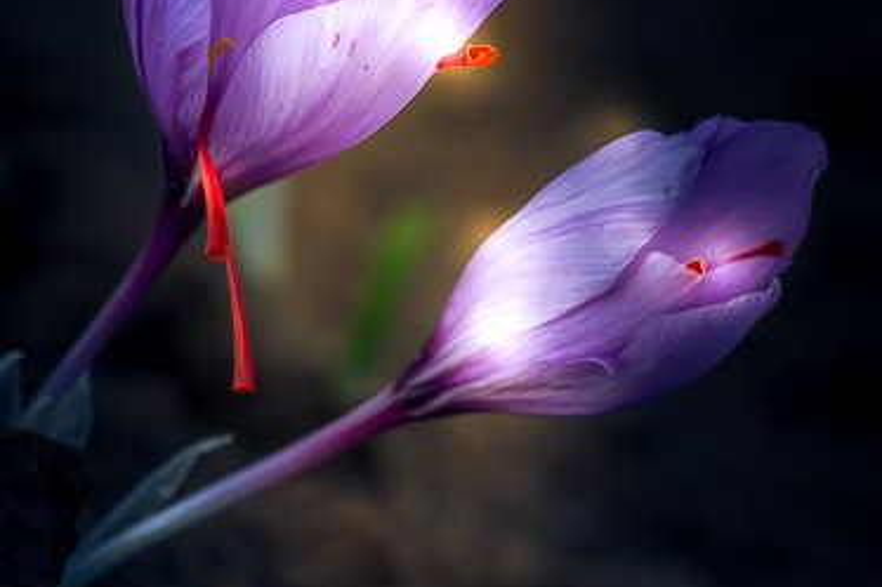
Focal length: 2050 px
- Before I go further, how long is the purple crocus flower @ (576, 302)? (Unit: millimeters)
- roughly 69 mm
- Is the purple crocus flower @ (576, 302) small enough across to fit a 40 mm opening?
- yes
